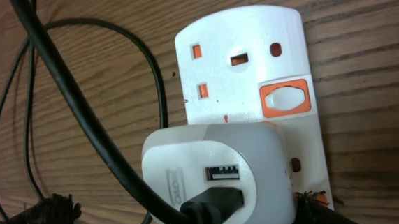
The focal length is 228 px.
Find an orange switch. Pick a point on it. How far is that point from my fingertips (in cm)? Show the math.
Where the fingertips would meet: at (183, 207), depth ≈ 9.5 cm
Orange switch: at (284, 98), depth ≈ 10.5 cm
Forward = object depth - fingertip depth = 10.5 - 9.5 = 1.0 cm
Right of the fingertips ≈ 4.7 cm
Down from the fingertips ≈ -4.7 cm
Distance = √(forward² + right² + down²) = √(1.0² + 4.7² + (-4.7)²) = 6.7 cm
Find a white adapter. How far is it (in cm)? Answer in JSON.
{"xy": [264, 168], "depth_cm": 8.0}
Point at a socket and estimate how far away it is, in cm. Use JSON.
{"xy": [243, 31], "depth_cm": 11.0}
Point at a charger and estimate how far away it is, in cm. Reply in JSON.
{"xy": [80, 104], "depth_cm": 5.7}
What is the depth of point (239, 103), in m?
0.113
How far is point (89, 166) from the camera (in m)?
0.212
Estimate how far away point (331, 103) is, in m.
0.117
